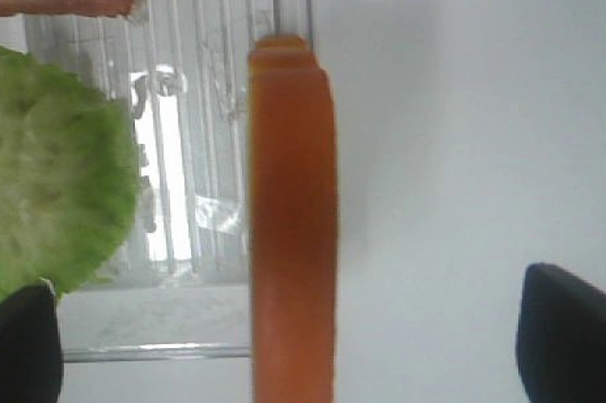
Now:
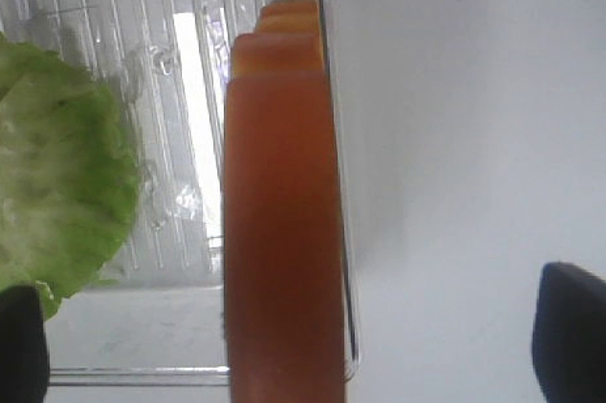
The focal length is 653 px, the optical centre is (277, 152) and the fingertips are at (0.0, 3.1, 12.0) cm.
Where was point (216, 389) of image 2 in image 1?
[205, 360]
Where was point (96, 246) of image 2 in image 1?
[96, 246]
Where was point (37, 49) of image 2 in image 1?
[60, 70]
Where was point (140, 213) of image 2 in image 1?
[137, 219]
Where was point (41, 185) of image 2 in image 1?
[53, 189]
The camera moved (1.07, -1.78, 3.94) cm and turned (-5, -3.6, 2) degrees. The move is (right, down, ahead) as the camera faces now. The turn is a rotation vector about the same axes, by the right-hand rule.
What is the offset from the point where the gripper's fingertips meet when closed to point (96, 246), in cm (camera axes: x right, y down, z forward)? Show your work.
In image 1: (96, 246)
Lens distortion: small
With the camera's turn undone = (96, 246) rotated by (5, 3.6, -2) degrees = (143, 193)
Shift in y = 193 − 246 = -53 px
Pixels from centre = 193 − 152 = 41 px
Depth = (focal length × move down − pixels from centre × move ahead) / shift = (653 × (-1.78) − 41 × 3.94) / (-53) = (-1162.34 − 161.54) / (-53) = -1323.88 / (-53) = 25.0 cm
Right of the camera = (x − centre x) × depth / focal length = (96 − 277) × 25.0 / 653 = -6.9 cm
Down from the camera = (y − centre y) × depth / focal length = (246 − 152) × 25.0 / 653 = 3.6 cm
Offset = (right, down, depth) − fingertips = (-6.9, 3.6, 25.0) − (0.0, 3.1, 12.0) = (-6.9, 0.5, 13.0) cm
Between the fingers? no
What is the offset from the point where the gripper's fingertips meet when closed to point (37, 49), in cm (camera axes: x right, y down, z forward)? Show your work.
In image 1: (60, 70)
Lens distortion: small
With the camera's turn undone = (60, 70) rotated by (5, 3.6, -2) degrees = (98, 20)
Shift in x = 98 − 37 = 61 px
Pixels from centre = 98 − 277 = -179 px
Depth = (focal length × move right − pixels from centre × move ahead) / shift = (653 × 1.07 − (-179) × 3.94) / 61 = (698.71 − (-705.26)) / 61 = 1403.97 / 61 = 23.0 cm
Right of the camera = (x − centre x) × depth / focal length = (37 − 277) × 23.0 / 653 = -8.5 cm
Down from the camera = (y − centre y) × depth / focal length = (49 − 152) × 23.0 / 653 = -3.6 cm
Offset = (right, down, depth) − fingertips = (-8.5, -3.6, 23.0) − (0.0, 3.1, 12.0) = (-8.5, -6.7, 11.0) cm
Between the fingers? no
